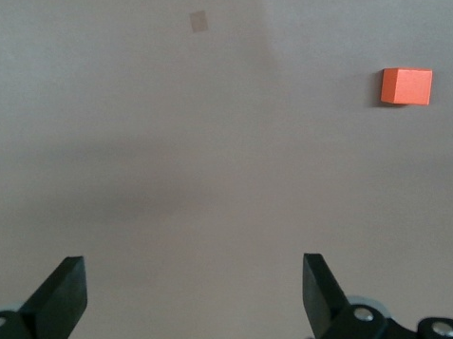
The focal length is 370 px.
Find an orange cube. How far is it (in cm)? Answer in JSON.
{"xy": [406, 86], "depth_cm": 50.4}
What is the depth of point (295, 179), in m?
0.57
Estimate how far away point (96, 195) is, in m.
0.59
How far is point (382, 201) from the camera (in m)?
0.57
